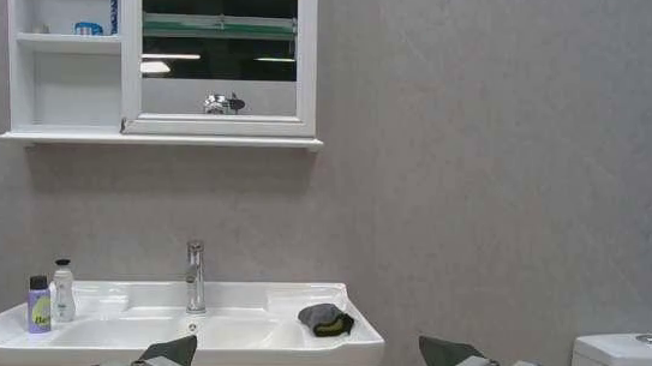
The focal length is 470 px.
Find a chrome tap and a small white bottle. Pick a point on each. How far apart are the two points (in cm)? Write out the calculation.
Chrome tap: pixel (193, 275), depth ~ 110.4 cm
Small white bottle: pixel (64, 276), depth ~ 101.3 cm
Offset across the image ~ 26.4 cm
Depth offset = 110.4 - 101.3 = 9.1 cm
Straight-line distance = sqrt(offset across the image**2 + depth offset**2) = sqrt(26.4**2 + 9.1**2) = 27.9 cm
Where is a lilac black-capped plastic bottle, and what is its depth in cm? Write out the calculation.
Position in the image: (40, 297)
Opposite edges: (39, 275), (39, 333)
Size in pixels = 333 - 275 = 58 px
Actual size ~ 11.5 cm
Depth = focal length * actual size / size in pixels = 470 * 11.5 / 58 = 93.2 cm
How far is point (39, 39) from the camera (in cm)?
103.4
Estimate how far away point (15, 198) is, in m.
1.14
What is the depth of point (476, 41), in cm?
112.9
